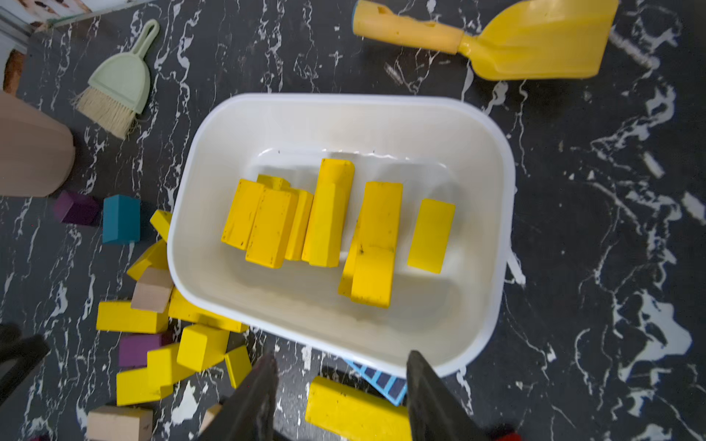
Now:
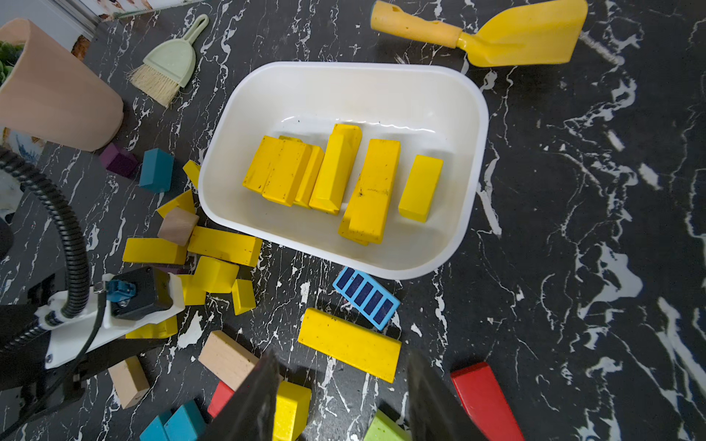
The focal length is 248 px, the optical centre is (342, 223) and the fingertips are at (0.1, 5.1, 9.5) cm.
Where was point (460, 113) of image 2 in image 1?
[474, 150]
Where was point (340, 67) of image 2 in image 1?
[320, 100]
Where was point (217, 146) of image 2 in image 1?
[186, 198]
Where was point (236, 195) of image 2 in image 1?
[215, 254]
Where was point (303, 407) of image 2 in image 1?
out of view
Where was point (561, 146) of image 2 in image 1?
[589, 174]
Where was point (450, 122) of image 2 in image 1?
[461, 157]
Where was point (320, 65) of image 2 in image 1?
[296, 98]
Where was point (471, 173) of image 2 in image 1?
[500, 234]
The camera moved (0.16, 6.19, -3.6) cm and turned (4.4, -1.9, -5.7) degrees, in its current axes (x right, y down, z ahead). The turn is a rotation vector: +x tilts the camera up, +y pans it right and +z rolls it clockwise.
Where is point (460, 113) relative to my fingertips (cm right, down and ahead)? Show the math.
Same point in image 1: (474, 150)
Lens distortion: small
Corrected for the turn = (474, 150) rotated by (-4.4, 1.9, 5.7) degrees = (488, 183)
Shift in y = 183 - 113 = 70 px
Pixels from centre = 183 - 223 = -40 px
Depth = (focal length * move down - pixels from centre * move ahead) / shift = (248 * 6.19 - (-40) * (-3.6)) / 70 = (1535.12 - 144) / 70 = 1391.12 / 70 = 19.9 cm
Right of the camera ~ 9.6 cm
Down from the camera ~ -8.3 cm
Offset = (right, down, depth) - fingertips = (9.6, -8.3, 19.9) - (0.1, 5.1, 9.5) = (9.5, -13.4, 10.4) cm
Between the fingers? no
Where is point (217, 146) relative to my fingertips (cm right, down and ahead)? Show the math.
Same point in image 1: (186, 198)
Lens distortion: small
Corrected for the turn = (186, 198) rotated by (-4.4, 1.9, 5.7) degrees = (200, 203)
Shift in y = 203 - 146 = 57 px
Pixels from centre = 203 - 223 = -20 px
Depth = (focal length * move down - pixels from centre * move ahead) / shift = (248 * 6.19 - (-20) * (-3.6)) / 57 = (1535.12 - 72) / 57 = 1463.12 / 57 = 25.7 cm
Right of the camera ~ -12.9 cm
Down from the camera ~ -7.5 cm
Offset = (right, down, depth) - fingertips = (-12.9, -7.5, 25.7) - (0.1, 5.1, 9.5) = (-13.0, -12.6, 16.2) cm
Between the fingers? no
